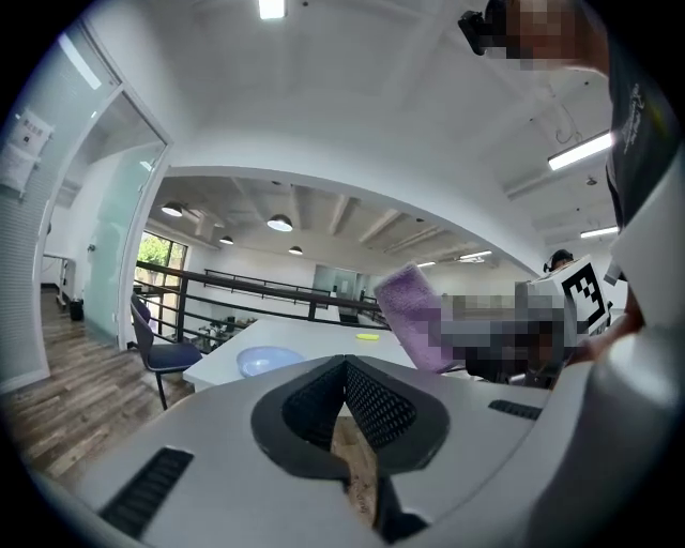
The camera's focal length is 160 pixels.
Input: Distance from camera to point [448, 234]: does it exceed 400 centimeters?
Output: Yes.
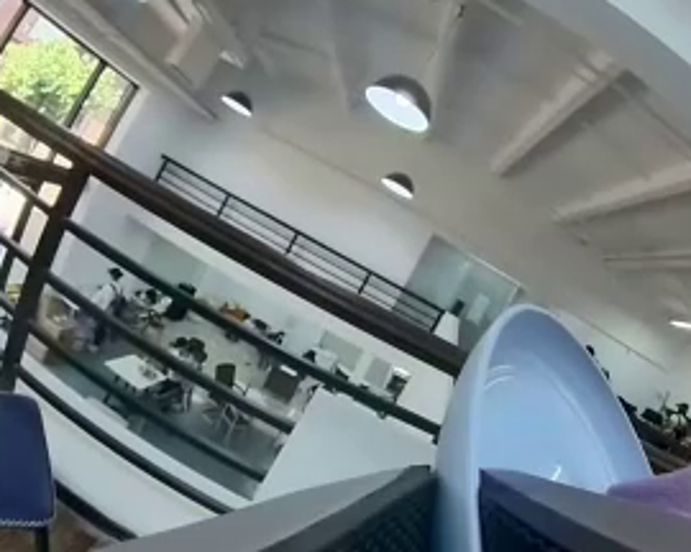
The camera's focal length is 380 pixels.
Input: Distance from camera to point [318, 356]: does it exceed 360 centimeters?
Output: Yes.
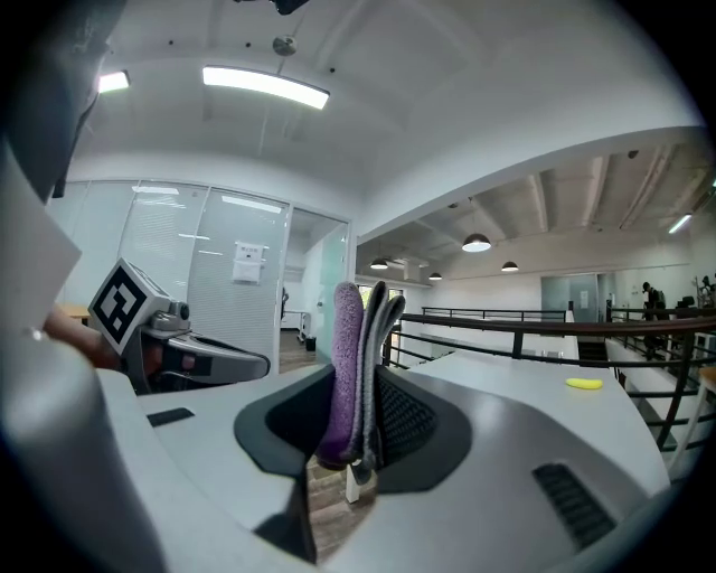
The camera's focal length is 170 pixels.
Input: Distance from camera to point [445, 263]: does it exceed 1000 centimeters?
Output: No.
